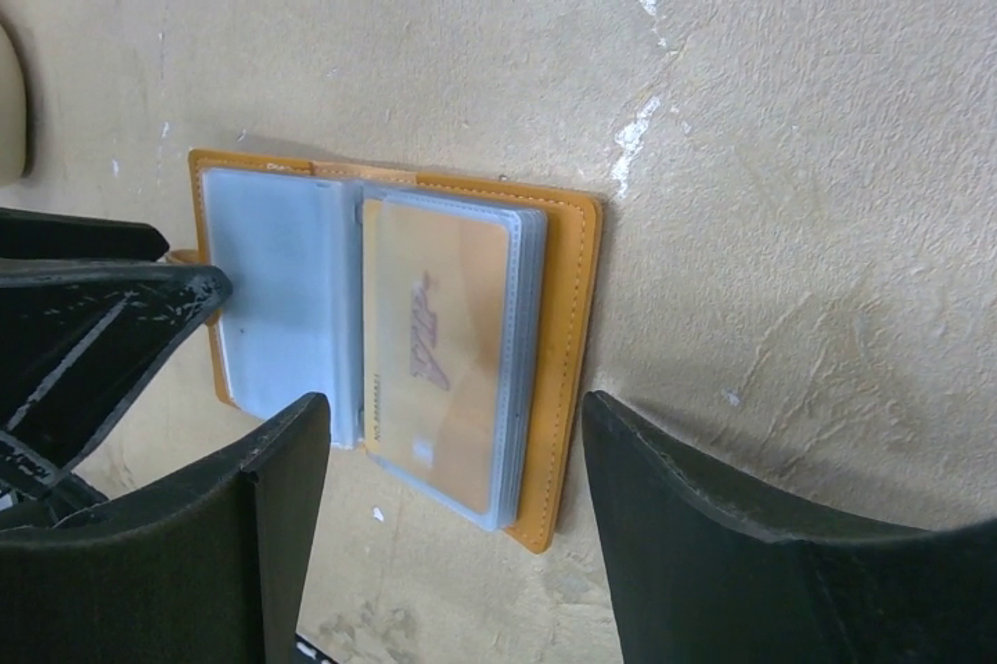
**whats the distance gripper tips -> the gold card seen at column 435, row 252
Measure in centimeters.**
4.2

**i need the depth for the card holder seen at column 569, row 208
Measure in centimeters.**
14.6

**If you want to line up with the card holder seen at column 569, row 208, is it a left or a right move?**
right

